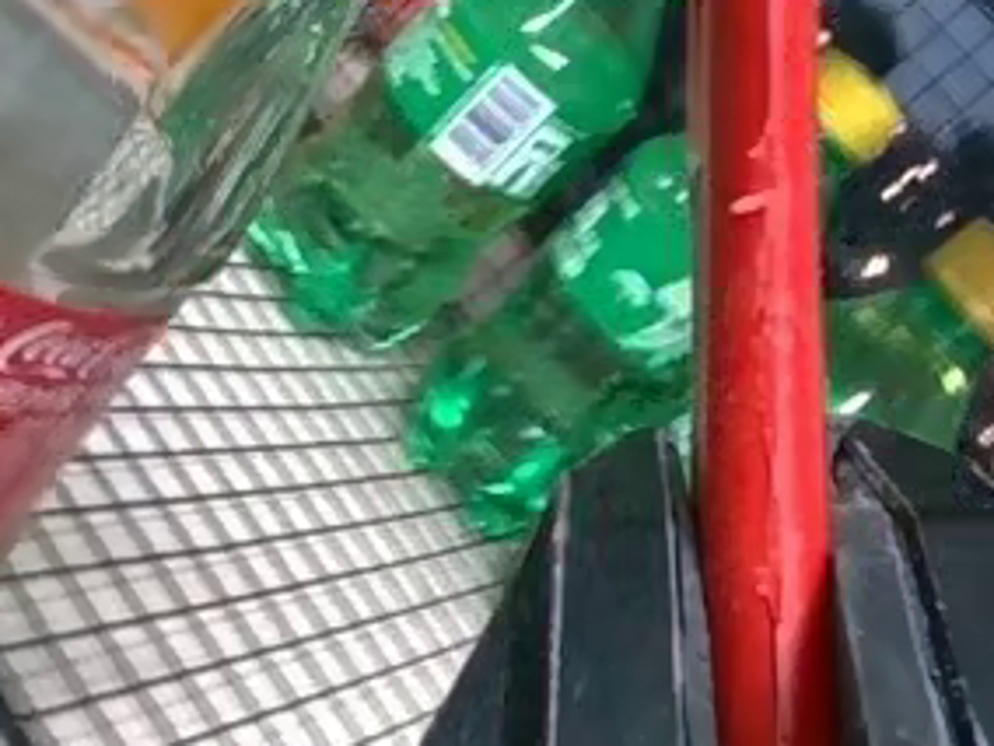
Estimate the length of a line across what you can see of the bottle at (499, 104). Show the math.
Real span ≈ 5.6 cm
Edge pixels: (417, 23), (567, 171)
Apparent span = sqrt((567 - 417)^2 + (171 - 23)^2) = 211 px
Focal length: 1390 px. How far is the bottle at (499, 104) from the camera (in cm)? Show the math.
Depth = focal length * real span / apparent span = 1390 * 5.6 / 211 = 36.9 cm
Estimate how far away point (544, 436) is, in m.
0.382
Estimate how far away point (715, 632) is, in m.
0.076
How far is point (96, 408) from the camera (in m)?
0.128
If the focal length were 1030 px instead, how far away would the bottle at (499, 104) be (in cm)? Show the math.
Depth = focal length * real span / apparent span = 1030 * 5.6 / 211 = 27.3 cm
